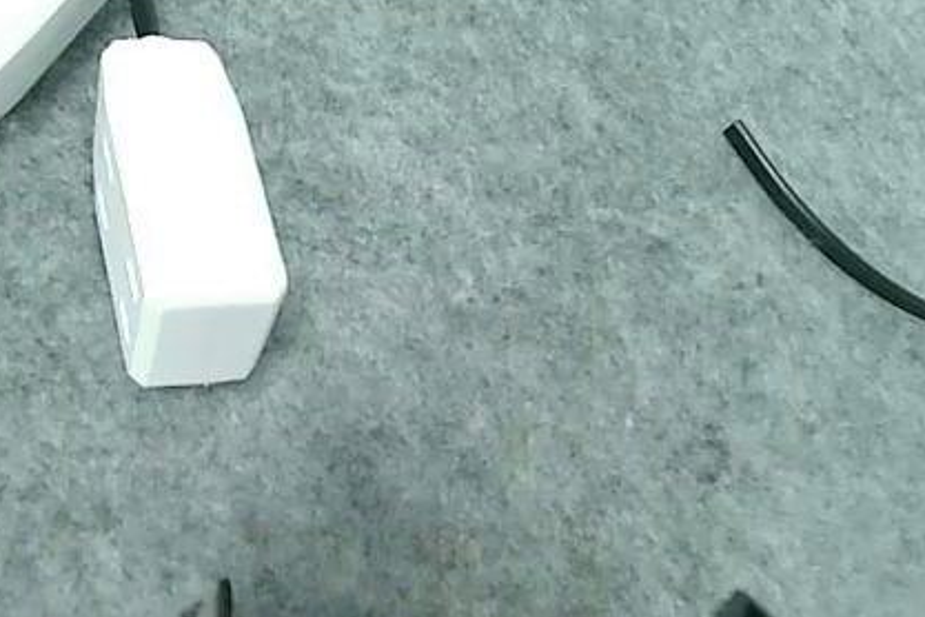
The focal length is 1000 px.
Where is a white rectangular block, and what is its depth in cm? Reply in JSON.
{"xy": [183, 218], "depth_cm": 14.4}
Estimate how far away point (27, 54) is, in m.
0.162
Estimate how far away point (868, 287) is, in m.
0.255
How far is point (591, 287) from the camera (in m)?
0.217
